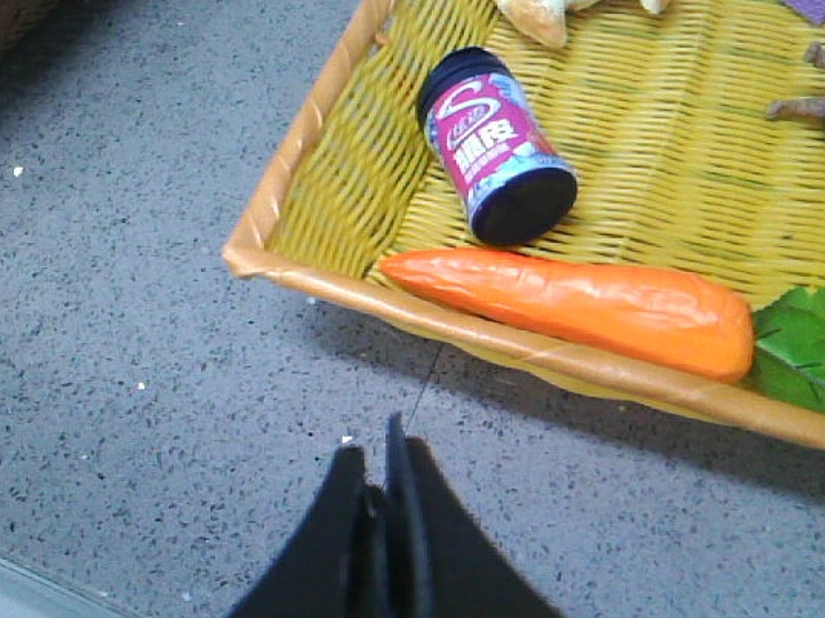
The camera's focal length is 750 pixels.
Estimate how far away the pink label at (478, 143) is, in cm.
31.4
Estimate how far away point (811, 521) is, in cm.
27.5
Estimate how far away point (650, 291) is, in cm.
27.7
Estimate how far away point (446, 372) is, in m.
0.313
